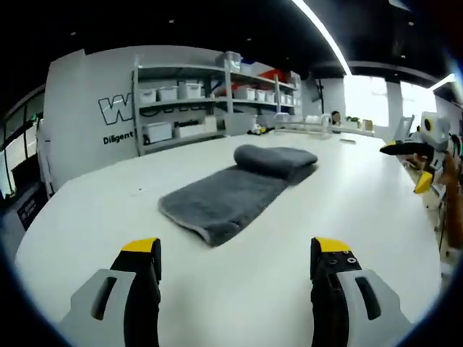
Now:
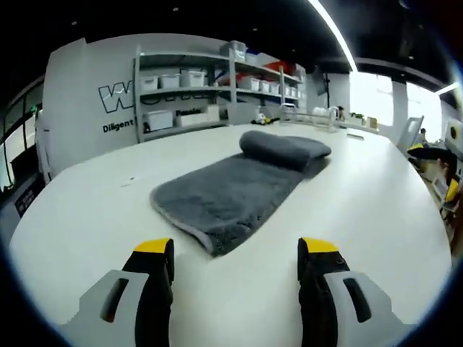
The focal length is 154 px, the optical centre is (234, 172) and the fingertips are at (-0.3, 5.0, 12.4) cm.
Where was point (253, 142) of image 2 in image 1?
[245, 155]
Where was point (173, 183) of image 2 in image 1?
[178, 193]
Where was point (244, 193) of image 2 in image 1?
[235, 198]
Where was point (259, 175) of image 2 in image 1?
[249, 183]
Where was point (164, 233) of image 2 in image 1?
[169, 231]
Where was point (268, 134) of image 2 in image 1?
[258, 147]
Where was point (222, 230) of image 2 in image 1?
[217, 226]
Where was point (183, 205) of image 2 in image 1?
[186, 209]
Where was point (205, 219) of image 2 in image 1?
[203, 219]
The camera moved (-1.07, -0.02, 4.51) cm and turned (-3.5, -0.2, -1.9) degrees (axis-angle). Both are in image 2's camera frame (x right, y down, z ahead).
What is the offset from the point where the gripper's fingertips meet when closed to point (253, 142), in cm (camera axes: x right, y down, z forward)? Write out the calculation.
Match in image 1: (245, 155)
Lens distortion: small
With the camera's turn undone = (245, 155) rotated by (3.5, 0.2, 1.9) degrees = (246, 146)
Disparity in x = 246 - 253 = -7 px, too small to triangulate
Estimated depth: about 31.8 cm
Right of the camera: about 3.9 cm
Down from the camera: about -6.5 cm
From the fingertips = (right, down, depth) - fingertips = (3.9, -6.5, 31.8) - (-0.3, 5.0, 12.4) = (4.2, -11.5, 19.4) cm
Would closing now pinch that exact spot? no
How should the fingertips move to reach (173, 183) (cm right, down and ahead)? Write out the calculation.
Match in image 1: (178, 193)
Lens distortion: small
With the camera's turn undone = (178, 193) rotated by (3.5, 0.2, 1.9) degrees = (178, 182)
Disparity in x = 178 - 173 = 5 px, too small to triangulate
Estimated depth: about 23.6 cm
Right of the camera: about -9.9 cm
Down from the camera: about 1.8 cm
From the fingertips = (right, down, depth) - fingertips = (-9.9, 1.8, 23.6) - (-0.3, 5.0, 12.4) = (-9.6, -3.2, 11.2) cm
Would closing now pinch that exact spot? no
